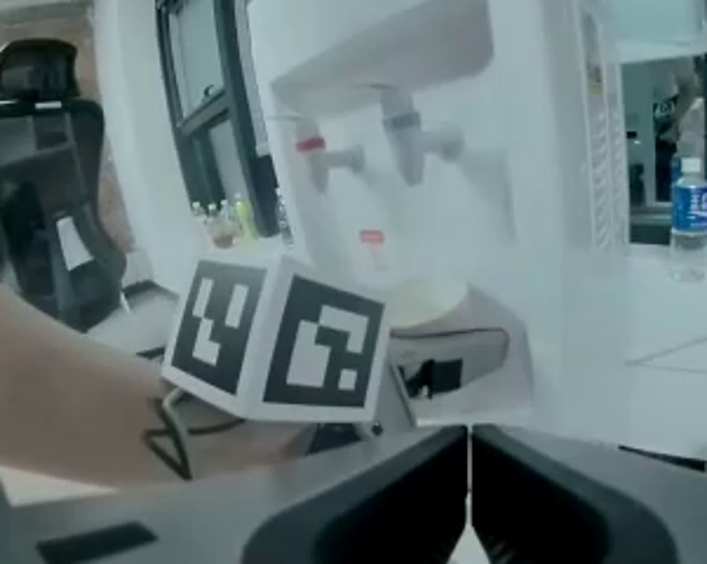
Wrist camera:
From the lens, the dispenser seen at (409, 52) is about 21 centimeters away.
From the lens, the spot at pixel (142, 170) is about 199 centimeters away.
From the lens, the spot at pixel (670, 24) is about 39 centimeters away.
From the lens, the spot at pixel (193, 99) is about 188 centimeters away.
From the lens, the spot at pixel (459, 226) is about 25 centimeters away.
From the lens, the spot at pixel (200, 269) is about 17 centimeters away.
